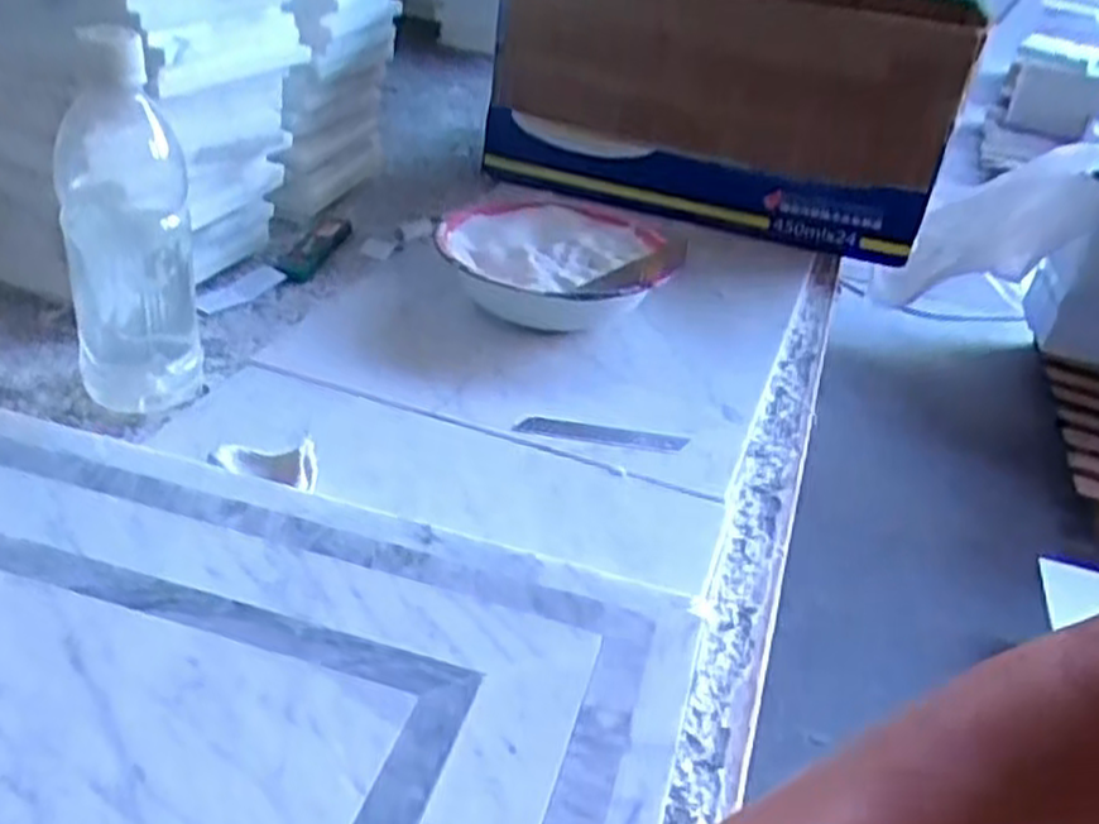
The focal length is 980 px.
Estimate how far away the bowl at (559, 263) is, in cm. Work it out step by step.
Endpoints: (438, 222), (663, 282)
Real size ~ 17.6 cm
Size in the image = sqrt((663 - 438)**2 + (282 - 222)**2) = 233 px
Distance from the camera = focal length * real size / size in the image = 980 * 17.6 / 233 = 74.0 cm
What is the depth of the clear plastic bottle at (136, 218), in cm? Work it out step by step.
Endpoints: (102, 24), (146, 414)
Real size ~ 21.7 cm
Size in the image = sqrt((146 - 102)**2 + (414 - 24)**2) = 392 px
Distance from the camera = focal length * real size / size in the image = 980 * 21.7 / 392 = 54.2 cm
